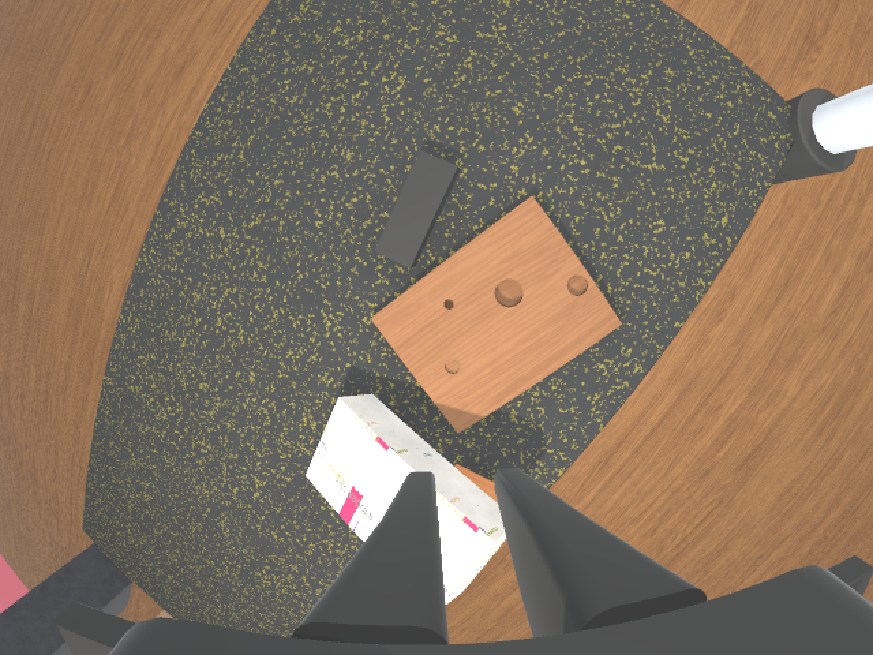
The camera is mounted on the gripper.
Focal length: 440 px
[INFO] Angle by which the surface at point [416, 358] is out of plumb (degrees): 90°
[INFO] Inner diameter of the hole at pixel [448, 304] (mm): 9 mm
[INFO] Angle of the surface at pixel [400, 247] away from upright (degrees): 90°
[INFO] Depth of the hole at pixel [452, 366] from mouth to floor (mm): 4 mm
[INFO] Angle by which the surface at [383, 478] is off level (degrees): 27°
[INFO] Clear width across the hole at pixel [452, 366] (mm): 15 mm
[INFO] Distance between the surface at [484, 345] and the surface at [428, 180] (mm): 157 mm
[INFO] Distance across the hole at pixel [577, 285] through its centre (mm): 19 mm
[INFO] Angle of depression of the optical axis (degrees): 75°
